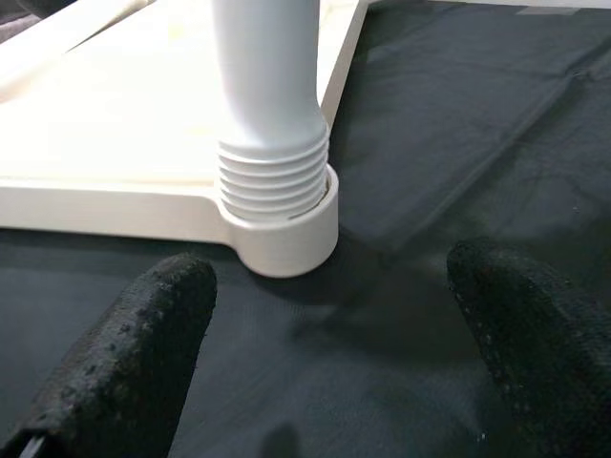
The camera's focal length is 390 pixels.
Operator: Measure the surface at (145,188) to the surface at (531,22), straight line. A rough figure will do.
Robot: 17 inches
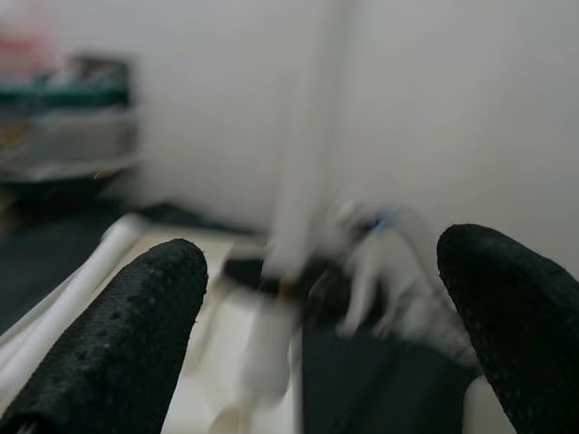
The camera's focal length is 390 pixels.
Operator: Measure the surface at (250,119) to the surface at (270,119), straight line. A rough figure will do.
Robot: 2 inches
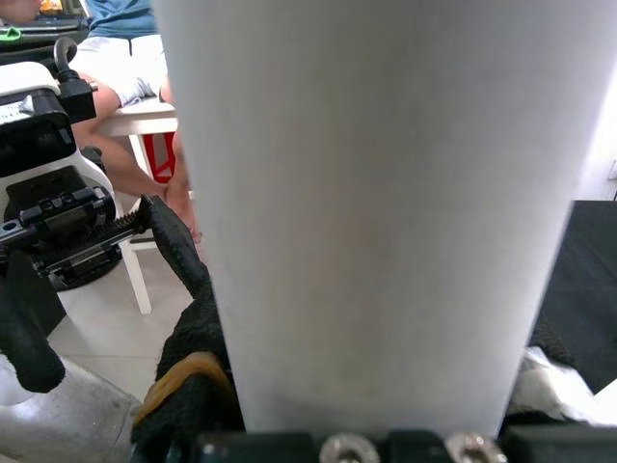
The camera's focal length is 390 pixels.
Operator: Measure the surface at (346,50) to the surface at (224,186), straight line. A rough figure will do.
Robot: 1 inch
